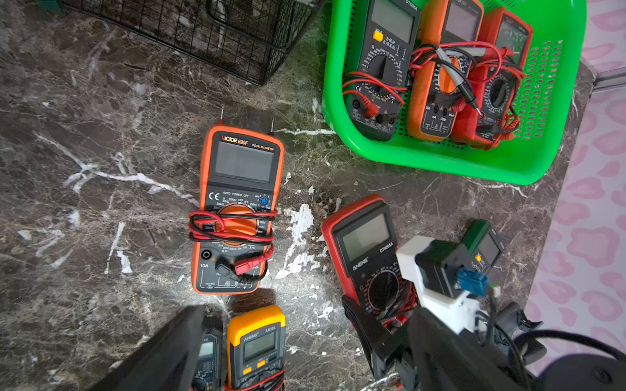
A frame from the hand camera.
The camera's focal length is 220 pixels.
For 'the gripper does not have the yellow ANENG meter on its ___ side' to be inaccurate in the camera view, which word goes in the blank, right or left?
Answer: left
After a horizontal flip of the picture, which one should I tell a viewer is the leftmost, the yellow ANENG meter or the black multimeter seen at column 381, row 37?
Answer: the black multimeter
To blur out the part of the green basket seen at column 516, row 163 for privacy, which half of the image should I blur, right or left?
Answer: right
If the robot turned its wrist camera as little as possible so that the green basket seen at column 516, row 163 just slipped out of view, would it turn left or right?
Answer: left
